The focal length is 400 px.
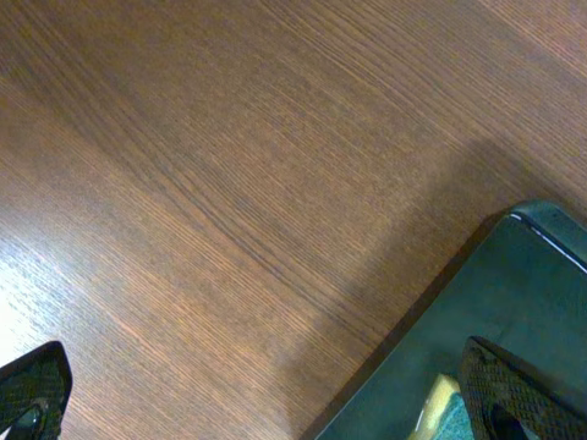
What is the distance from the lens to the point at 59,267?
0.311 m

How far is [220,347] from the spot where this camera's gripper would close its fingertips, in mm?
231

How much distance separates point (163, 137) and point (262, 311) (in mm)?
160

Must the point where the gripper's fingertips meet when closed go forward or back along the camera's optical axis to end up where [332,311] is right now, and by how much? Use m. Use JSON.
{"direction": "forward", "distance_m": 0.218}

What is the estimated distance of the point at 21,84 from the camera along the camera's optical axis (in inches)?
12.41

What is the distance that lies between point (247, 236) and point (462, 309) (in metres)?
0.174

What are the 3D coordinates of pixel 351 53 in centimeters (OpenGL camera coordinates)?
(4.6, 13.3, -32.0)

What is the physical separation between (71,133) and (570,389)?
35.0 centimetres

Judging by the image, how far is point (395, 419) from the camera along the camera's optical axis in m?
0.308

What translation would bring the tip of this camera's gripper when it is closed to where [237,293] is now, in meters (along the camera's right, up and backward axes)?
(-0.037, -0.025, -0.217)

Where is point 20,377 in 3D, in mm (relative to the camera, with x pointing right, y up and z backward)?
(-53, -31, -73)

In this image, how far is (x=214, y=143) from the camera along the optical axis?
31.6cm

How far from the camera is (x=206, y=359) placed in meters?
0.310

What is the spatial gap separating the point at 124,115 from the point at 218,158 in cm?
8.6

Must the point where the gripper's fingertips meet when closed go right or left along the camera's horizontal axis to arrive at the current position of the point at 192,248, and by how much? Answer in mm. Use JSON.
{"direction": "left", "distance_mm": 74}

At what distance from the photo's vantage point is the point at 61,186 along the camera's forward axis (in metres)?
0.313

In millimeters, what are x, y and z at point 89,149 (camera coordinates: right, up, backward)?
(-167, 58, -314)

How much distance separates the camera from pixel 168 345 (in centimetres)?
31.0

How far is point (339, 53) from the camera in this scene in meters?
0.320

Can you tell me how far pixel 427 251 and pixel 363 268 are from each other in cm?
5.1

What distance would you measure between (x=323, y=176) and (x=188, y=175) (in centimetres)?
10.7

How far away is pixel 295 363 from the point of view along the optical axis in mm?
311
